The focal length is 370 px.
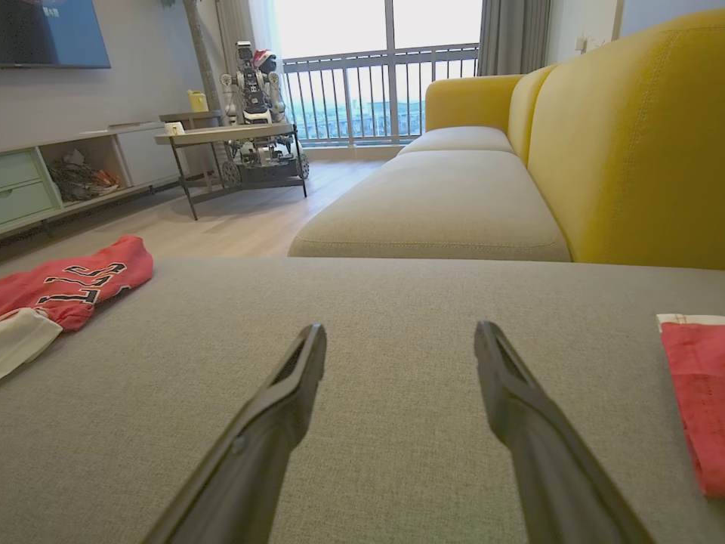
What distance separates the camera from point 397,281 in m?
0.444

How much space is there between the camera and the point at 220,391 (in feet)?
0.981

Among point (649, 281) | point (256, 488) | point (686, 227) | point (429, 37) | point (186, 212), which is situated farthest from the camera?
point (429, 37)

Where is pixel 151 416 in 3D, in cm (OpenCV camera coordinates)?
(-16.0, 11.0, 28.7)

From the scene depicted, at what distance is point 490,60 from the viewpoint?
10.944 feet

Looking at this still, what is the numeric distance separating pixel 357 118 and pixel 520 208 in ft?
12.071

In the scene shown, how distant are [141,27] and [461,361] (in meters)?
3.754

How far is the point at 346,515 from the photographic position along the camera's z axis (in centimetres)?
20.3

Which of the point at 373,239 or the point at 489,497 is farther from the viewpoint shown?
the point at 373,239

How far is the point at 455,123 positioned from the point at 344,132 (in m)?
1.705

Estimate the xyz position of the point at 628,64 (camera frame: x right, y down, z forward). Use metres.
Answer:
(0.400, -0.314, 0.543)

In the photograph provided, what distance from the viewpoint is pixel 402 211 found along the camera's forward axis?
0.794 m

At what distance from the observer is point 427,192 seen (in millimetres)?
930

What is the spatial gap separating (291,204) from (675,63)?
2206mm

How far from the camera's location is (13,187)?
194.1cm

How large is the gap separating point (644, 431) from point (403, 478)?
6.28 inches

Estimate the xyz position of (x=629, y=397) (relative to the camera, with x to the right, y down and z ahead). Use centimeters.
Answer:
(19.0, 8.8, 24.2)

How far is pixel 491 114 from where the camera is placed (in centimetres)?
268.2

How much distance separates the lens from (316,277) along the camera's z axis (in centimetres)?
47.8

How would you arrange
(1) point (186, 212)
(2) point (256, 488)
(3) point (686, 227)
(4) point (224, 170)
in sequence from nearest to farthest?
(2) point (256, 488) → (3) point (686, 227) → (1) point (186, 212) → (4) point (224, 170)

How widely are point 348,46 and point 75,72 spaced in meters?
2.383

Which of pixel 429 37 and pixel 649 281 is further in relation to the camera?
pixel 429 37
